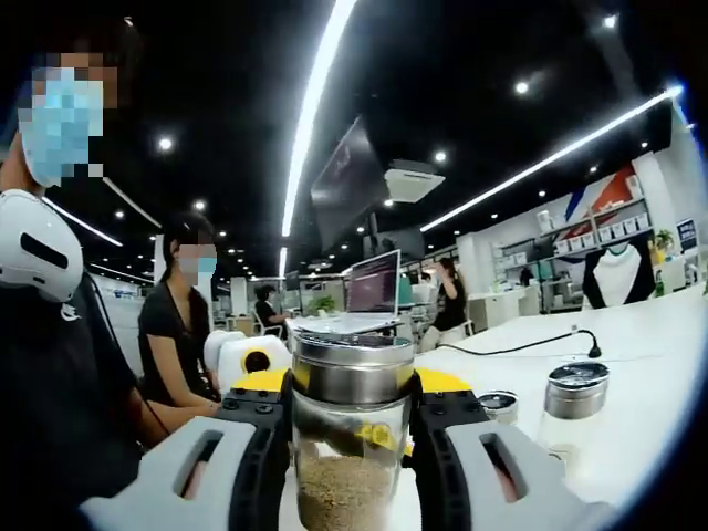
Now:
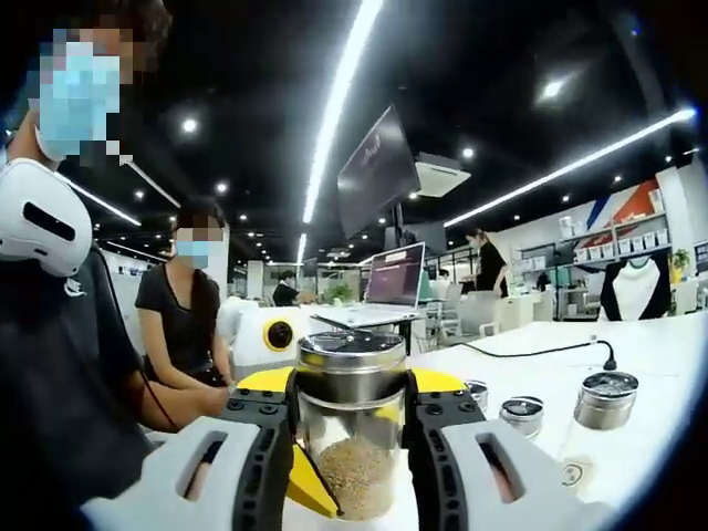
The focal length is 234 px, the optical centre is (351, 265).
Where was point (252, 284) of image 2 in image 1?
[237, 301]
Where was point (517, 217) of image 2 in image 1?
[494, 215]
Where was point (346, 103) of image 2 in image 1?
[319, 115]
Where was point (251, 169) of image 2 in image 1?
[228, 186]
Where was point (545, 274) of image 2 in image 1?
[528, 269]
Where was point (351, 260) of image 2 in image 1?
[333, 270]
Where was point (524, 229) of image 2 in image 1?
[503, 227]
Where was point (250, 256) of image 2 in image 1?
[232, 272]
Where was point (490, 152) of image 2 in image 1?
[464, 153]
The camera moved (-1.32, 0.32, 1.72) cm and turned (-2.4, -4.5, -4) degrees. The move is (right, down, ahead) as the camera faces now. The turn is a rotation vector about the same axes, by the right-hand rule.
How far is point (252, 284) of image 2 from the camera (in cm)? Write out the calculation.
In image 1: (237, 301)
Lens distortion: too large to triangulate
Estimated depth ≈ 590.0 cm
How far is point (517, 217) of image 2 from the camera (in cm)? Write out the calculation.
In image 1: (494, 215)
Lens distortion: too large to triangulate
Estimated depth ≈ 460.1 cm
